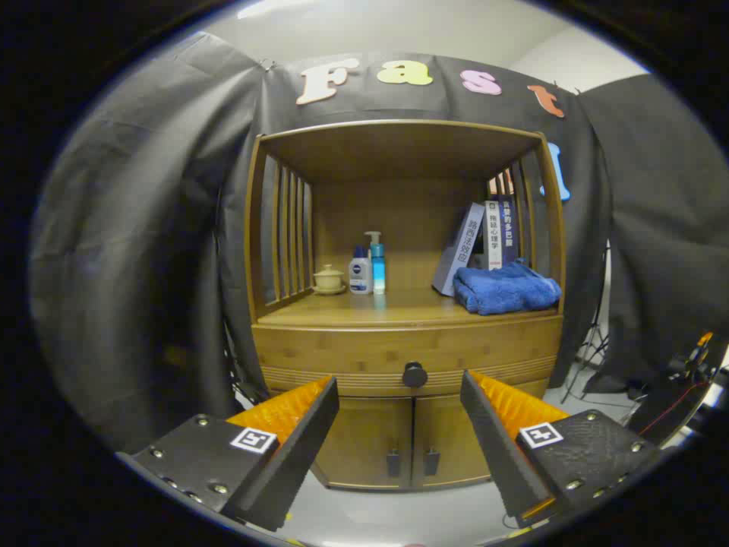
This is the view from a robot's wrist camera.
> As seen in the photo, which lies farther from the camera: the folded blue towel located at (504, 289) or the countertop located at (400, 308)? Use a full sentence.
Seen from the camera, of the folded blue towel located at (504, 289) and the countertop located at (400, 308) the further one is the countertop.
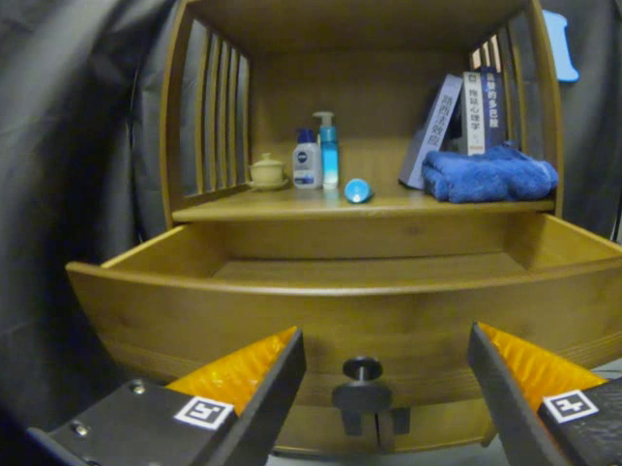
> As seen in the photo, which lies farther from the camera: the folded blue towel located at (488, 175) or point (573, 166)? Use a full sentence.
Seen from the camera, of the folded blue towel located at (488, 175) and point (573, 166) the further one is point (573, 166).
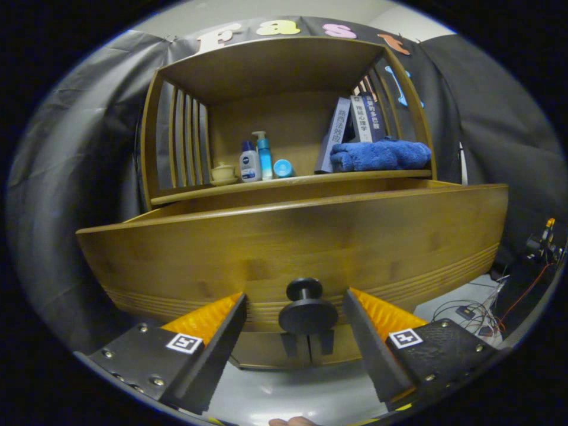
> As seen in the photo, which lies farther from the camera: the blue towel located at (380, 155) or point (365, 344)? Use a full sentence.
Seen from the camera, of the blue towel located at (380, 155) and point (365, 344) the further one is the blue towel located at (380, 155).
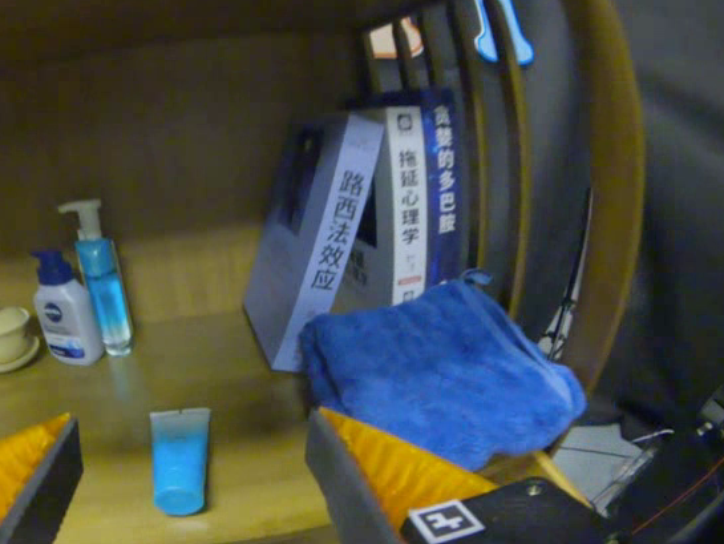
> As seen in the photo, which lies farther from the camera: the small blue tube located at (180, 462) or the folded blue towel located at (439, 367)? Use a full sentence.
Seen from the camera, of the small blue tube located at (180, 462) and the folded blue towel located at (439, 367) the further one is the folded blue towel.
